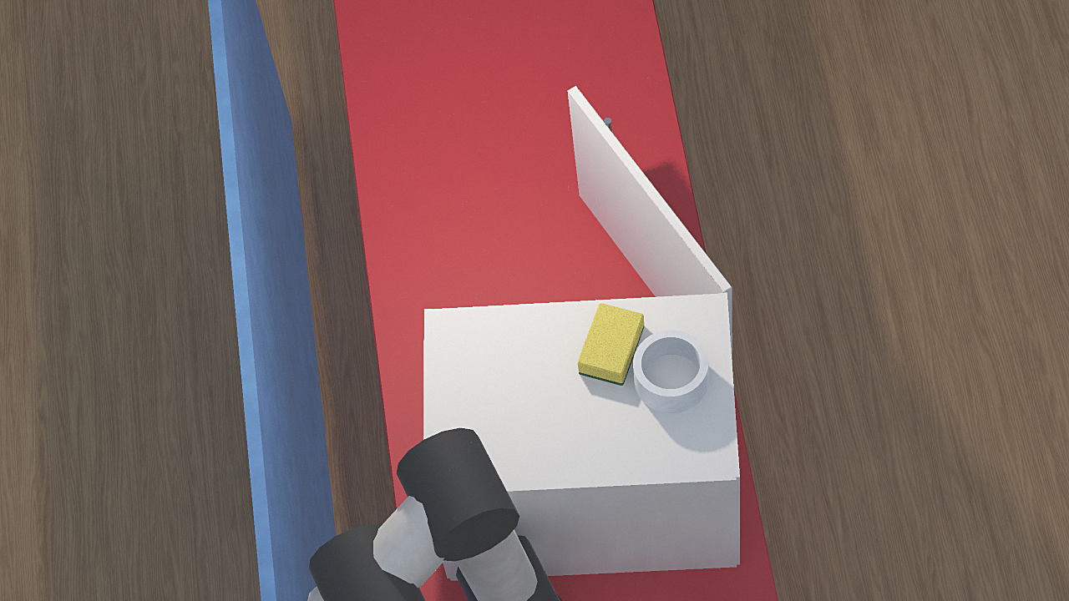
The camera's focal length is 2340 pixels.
How much distance separates the camera from the sponge @ column 610, row 344?
a: 2 feet
b: 1 foot
c: 10 feet
d: 5 feet
c: 10 feet
How much distance separates the camera from the spot at column 255, row 218?
a: 12 feet
b: 3 feet
c: 24 feet
d: 6 feet
a: 12 feet
How much distance separates the camera from the spot at column 179, row 488?
a: 13 feet
b: 5 feet
c: 8 feet
a: 13 feet
